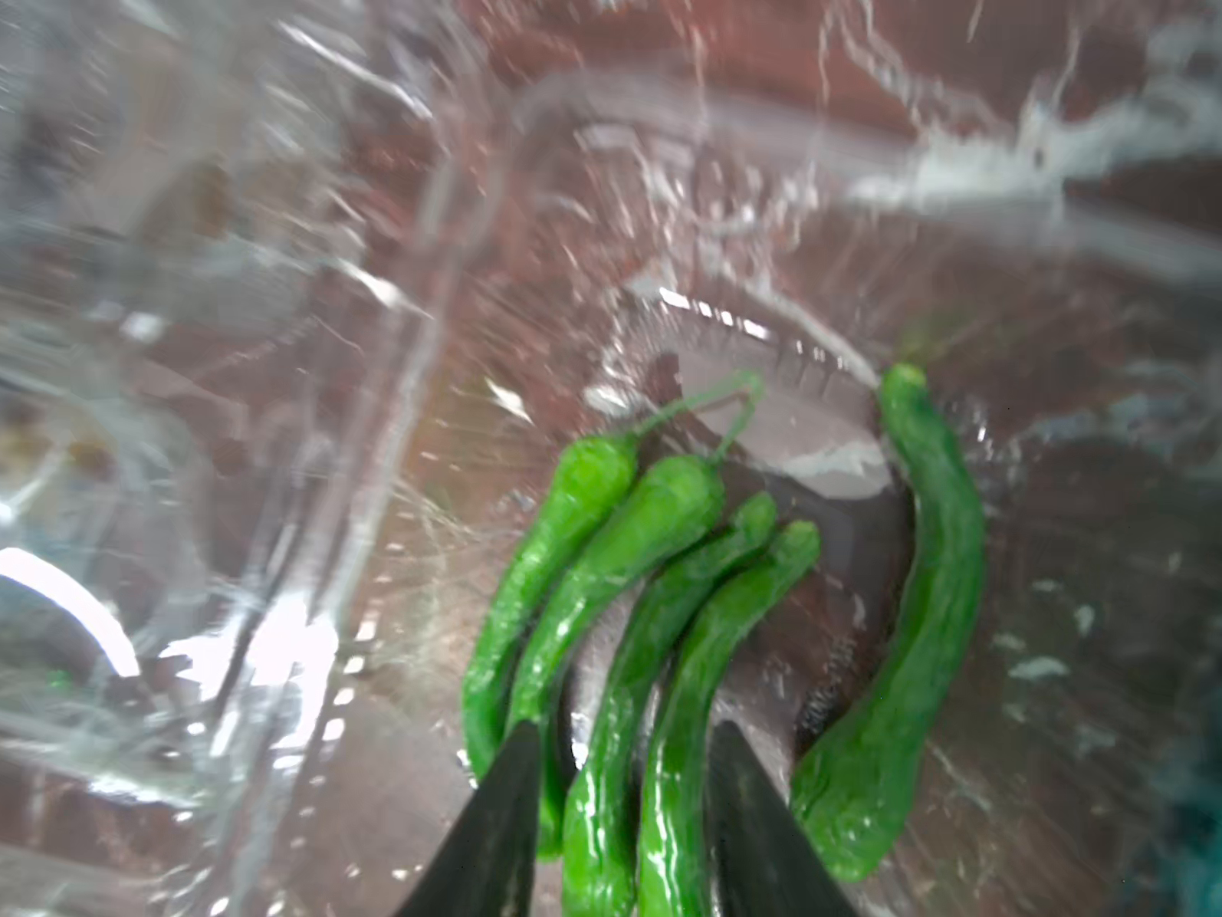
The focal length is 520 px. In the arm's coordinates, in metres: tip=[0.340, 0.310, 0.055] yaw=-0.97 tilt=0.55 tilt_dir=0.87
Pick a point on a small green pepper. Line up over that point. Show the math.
Small green pepper: at (671, 819)
Going straight down, the gripper lands at: (640, 695)
Error right in the picture: about 0.008 m
Error up in the picture: about -0.021 m
Picture right, in the arm's axes = (cos(yaw), sin(yaw)) = (cos(-0.97), sin(-0.97)) = (0.565, -0.825)
Picture up, in the arm's axes = (-sin(yaw), cos(yaw)) = (0.825, 0.565)
Move = error right * picture right + error up * picture up = 0.008 * (0.565, -0.825) + (-0.021) * (0.825, 0.565) = (-0.013, -0.018) m
Target = tip + move = (0.340, 0.310) + (-0.013, -0.018) = (0.327, 0.292) m
Distance to move = sqrt((-0.013)^2 + (-0.018)^2) = 0.022 m
Lined up already (within 0.02 m)? 0.022 >= 0.02, so no
